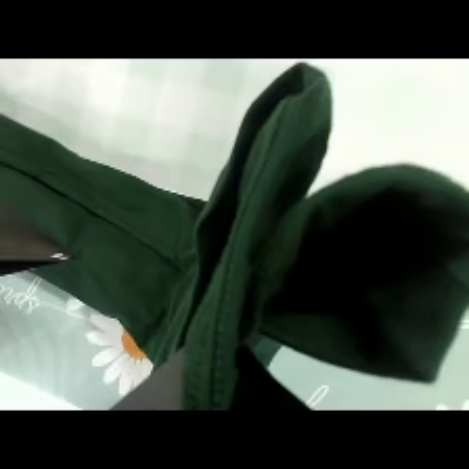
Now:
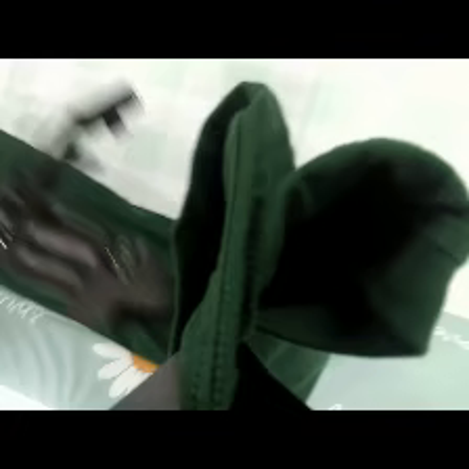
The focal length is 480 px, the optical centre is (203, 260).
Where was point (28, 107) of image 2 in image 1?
[17, 100]
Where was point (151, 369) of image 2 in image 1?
[140, 356]
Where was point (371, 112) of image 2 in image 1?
[352, 93]
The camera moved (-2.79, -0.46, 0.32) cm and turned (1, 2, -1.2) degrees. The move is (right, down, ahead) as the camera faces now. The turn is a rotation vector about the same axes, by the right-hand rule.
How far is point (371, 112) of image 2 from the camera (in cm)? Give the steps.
Match in image 1: (352, 93)
Lens distortion: small
Corrected for the turn = (352, 93) rotated by (-1, -2, 1.2) degrees = (336, 107)
Disparity in x = 336 - 371 = -35 px
Pixels from centre = 336 - 203 = 133 px
Depth = (focal length * move right - pixels from centre * move ahead) / disparity = (480 * (-2.79) - 133 * 0.32) / (-35) = (-1339.2 - 42.56) / (-35) = -1381.76 / (-35) = 39.5 cm
